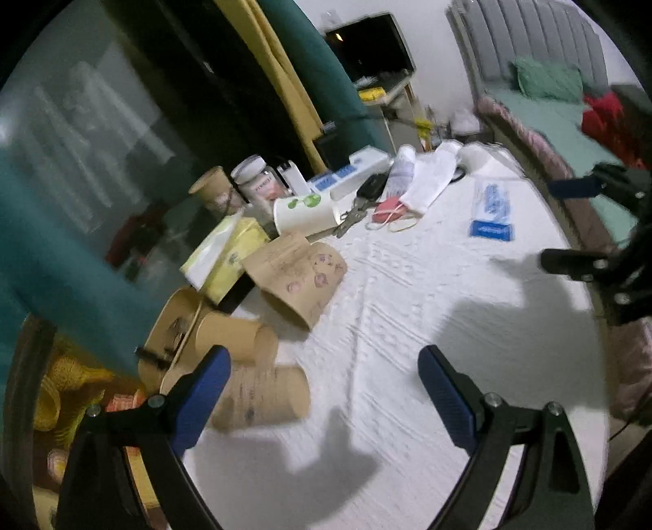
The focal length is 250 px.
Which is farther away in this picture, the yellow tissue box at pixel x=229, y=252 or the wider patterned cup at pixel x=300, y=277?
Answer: The yellow tissue box is further away.
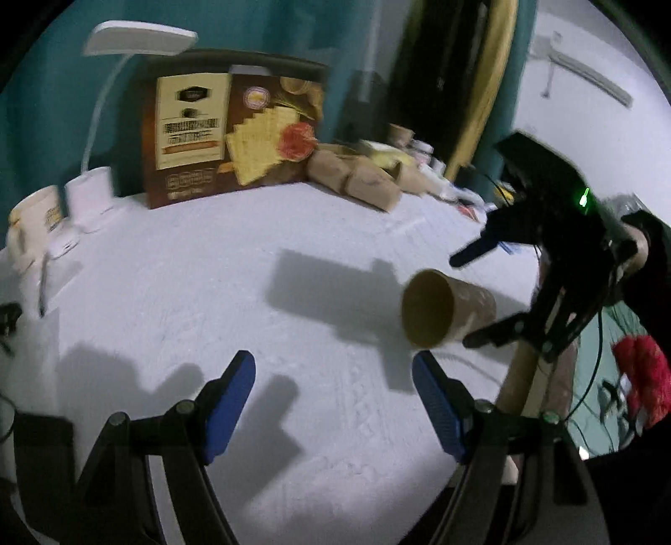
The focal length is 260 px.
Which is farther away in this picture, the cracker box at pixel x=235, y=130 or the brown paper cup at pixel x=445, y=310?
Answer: The cracker box is further away.
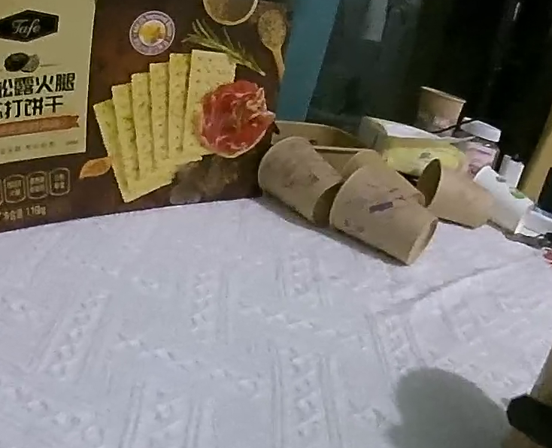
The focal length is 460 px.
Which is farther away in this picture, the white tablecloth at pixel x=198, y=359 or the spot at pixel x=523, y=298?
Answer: The spot at pixel x=523, y=298 is further away.
